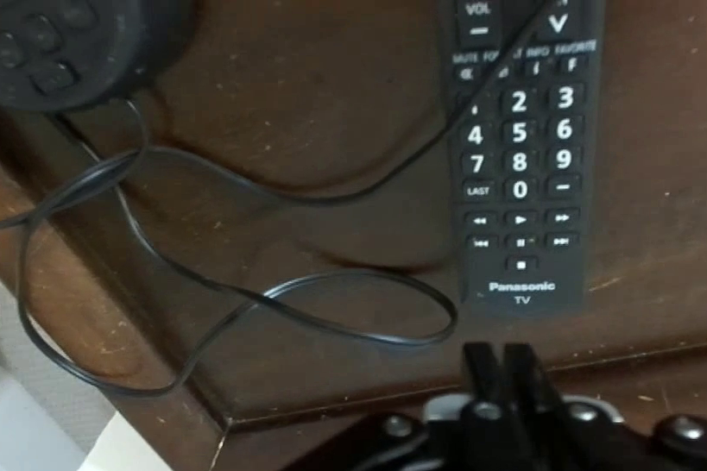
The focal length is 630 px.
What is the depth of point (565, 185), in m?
0.221
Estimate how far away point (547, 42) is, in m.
0.192
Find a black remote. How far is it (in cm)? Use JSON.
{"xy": [522, 139], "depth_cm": 21.2}
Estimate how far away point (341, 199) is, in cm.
26.2
